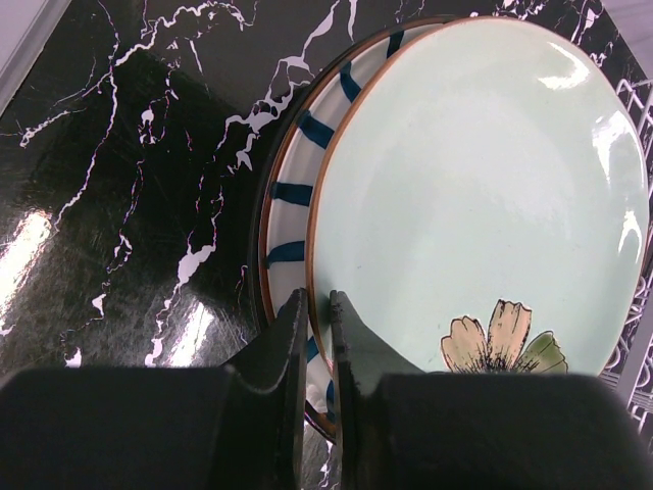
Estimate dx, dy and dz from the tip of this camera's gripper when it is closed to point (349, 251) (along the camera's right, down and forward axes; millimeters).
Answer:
(11, -18, 20)

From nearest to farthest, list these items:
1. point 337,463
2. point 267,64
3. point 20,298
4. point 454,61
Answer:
point 454,61, point 20,298, point 267,64, point 337,463

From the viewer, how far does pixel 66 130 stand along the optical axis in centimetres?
19.8

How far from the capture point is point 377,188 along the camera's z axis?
0.173 m

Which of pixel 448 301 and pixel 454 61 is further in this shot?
pixel 448 301

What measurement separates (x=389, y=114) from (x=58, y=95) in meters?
0.163

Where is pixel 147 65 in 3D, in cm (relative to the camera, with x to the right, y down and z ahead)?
(-9.7, -9.8, 21.2)

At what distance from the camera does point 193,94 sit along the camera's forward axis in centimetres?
22.5

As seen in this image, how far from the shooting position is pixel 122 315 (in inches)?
8.64

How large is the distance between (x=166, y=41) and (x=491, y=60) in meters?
0.169

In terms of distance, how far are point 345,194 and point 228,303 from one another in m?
0.123

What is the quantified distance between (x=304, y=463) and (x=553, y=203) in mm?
241

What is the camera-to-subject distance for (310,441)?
28.7 cm

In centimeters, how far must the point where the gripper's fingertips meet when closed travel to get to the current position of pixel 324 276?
1.1

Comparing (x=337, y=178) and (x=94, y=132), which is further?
(x=94, y=132)

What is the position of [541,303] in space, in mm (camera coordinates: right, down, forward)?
(121, 31, 224)

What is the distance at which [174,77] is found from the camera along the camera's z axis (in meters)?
0.219

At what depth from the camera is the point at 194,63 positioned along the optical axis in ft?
0.733

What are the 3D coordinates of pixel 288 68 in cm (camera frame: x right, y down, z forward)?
(-2.5, -11.3, 25.0)

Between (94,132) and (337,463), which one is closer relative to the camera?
(94,132)

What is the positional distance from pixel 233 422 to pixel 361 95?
0.444 ft

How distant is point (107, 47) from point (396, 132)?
0.156m

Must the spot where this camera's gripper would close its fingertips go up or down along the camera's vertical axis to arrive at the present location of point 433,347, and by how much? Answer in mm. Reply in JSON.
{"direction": "down", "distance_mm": 30}

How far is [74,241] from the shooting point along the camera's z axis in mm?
205

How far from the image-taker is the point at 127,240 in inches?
8.53

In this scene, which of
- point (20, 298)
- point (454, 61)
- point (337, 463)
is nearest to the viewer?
point (454, 61)

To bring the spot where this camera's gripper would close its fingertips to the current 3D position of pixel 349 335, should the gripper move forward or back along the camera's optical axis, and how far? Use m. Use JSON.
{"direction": "back", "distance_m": 0.050}
